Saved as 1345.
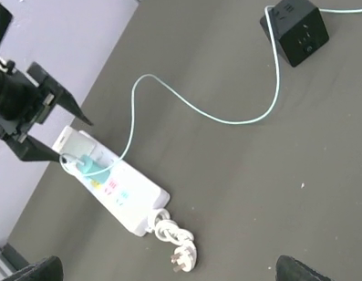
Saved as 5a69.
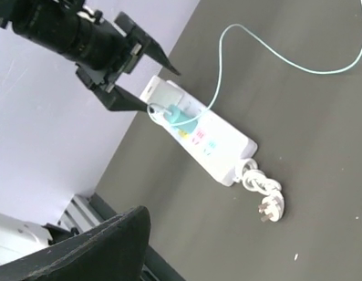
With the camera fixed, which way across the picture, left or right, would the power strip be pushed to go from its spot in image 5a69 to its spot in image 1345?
left
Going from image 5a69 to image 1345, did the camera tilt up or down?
up
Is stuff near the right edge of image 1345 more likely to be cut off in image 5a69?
yes
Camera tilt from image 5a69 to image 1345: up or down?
up
